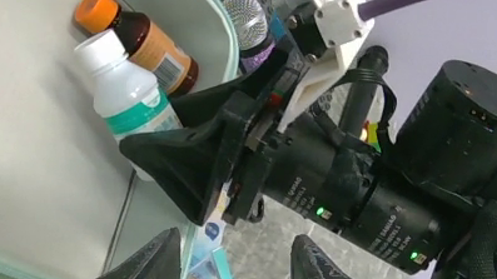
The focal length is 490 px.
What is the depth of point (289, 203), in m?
0.289
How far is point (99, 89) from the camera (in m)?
0.338
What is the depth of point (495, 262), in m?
0.262
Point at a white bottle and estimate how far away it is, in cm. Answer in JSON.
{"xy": [129, 100], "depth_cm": 32.9}
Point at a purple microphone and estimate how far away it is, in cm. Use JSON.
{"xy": [247, 14], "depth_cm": 49.8}
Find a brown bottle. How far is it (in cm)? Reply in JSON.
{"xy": [152, 50], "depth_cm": 37.6}
